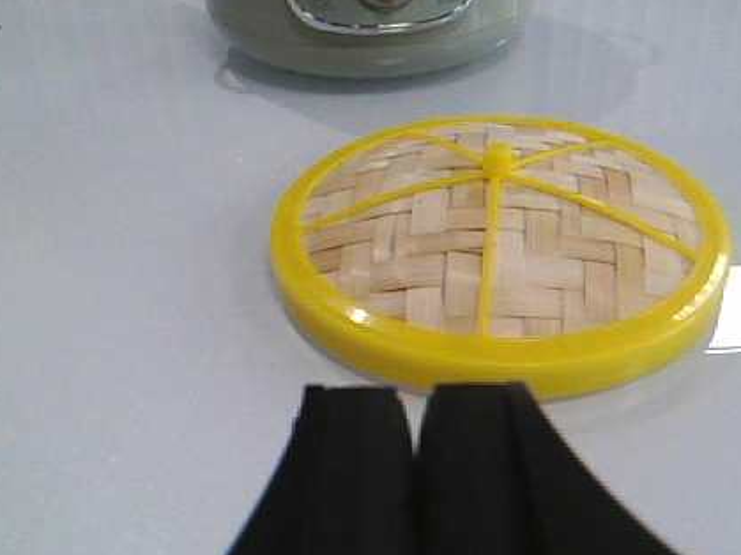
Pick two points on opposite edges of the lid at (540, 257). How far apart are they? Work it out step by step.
Real size ≈ 20.7 cm
Opposite edges: (271, 237), (726, 272)
Size in pixels = sqrt((726 - 271)^2 + (272 - 237)^2) = 456 px
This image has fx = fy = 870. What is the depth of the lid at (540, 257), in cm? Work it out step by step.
Distance = focal length * real size / size in pixels = 870 * 20.7 / 456 = 39.5 cm
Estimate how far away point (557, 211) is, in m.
0.40
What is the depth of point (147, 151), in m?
0.53
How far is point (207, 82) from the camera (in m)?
0.62
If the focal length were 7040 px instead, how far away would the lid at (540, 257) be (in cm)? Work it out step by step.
Distance = focal length * real size / size in pixels = 7040 * 20.7 / 456 = 319.6 cm
